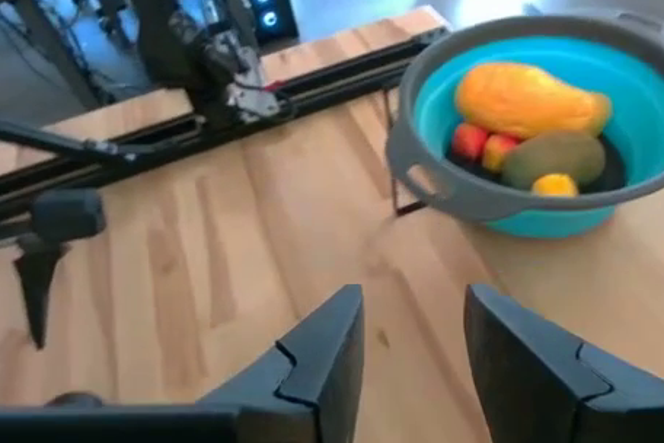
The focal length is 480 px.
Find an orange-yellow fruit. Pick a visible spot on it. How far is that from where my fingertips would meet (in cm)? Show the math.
Where the fingertips would meet: at (425, 311), depth ≈ 10.9 cm
Orange-yellow fruit: at (516, 101), depth ≈ 35.1 cm
Ahead = object depth - fingertip depth = 35.1 - 10.9 = 24.2 cm
Right of the fingertips ≈ 9.1 cm
Down from the fingertips ≈ -11.4 cm
Distance = √(ahead² + right² + down²) = √(24.2² + 9.1² + (-11.4)²) = 28.3 cm
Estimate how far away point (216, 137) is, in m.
0.669
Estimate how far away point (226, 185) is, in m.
0.625
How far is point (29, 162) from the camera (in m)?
0.685
